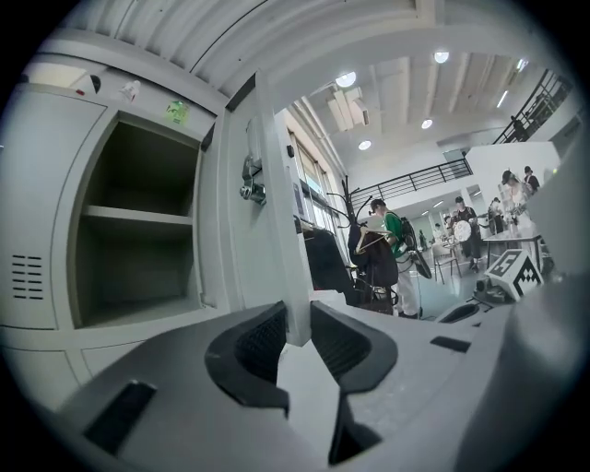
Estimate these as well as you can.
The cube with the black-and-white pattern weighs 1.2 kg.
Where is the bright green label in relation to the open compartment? The green label is above the open compartment.
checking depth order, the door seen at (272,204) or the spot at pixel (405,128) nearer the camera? The door seen at (272,204).
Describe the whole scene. On the left is a grey metal locker with an open, empty compartment split by a shelf, and its door stands open between the black fingers of a gripper. On the right is a large, bright room with windows, ceiling lights and a black-railed upper level. Several people are standing in the background, including one in a green top, and a black-and-white patterned cube is nearer the camera.
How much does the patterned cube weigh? 1.2 kg
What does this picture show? A gripper with black fingers is at the edge of an open grey locker door, with people in a bright indoor space behind it.
